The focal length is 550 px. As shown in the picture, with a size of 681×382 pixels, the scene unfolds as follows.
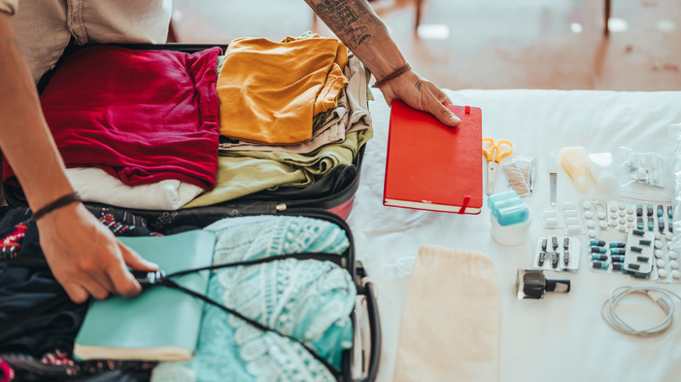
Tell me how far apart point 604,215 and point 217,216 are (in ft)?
2.56

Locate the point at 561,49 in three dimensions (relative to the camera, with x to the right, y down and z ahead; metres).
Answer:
(0.81, -0.52, 2.02)

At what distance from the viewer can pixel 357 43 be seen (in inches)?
48.5

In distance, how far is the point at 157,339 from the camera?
77 cm

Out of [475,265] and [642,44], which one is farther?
[642,44]

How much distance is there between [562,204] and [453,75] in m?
0.93

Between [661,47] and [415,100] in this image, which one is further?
[661,47]

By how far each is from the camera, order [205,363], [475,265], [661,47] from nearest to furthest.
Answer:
[205,363] → [475,265] → [661,47]

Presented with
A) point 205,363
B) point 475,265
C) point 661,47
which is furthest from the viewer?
point 661,47

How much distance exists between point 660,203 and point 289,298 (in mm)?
818

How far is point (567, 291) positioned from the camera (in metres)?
1.02

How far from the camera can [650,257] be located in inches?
41.3

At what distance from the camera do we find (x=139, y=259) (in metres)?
0.85

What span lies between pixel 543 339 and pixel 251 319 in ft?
1.70

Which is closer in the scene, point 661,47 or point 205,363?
point 205,363

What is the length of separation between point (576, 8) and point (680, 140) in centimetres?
115

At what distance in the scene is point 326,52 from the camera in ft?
4.06

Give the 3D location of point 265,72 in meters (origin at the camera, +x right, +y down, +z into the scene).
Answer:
(-0.17, -0.27, 1.22)

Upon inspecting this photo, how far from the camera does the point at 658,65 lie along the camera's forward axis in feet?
6.39

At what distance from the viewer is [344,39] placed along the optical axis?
1242mm

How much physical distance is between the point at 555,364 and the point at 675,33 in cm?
167

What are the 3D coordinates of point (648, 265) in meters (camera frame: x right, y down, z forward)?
(0.58, 0.14, 1.04)

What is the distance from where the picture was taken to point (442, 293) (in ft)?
3.35
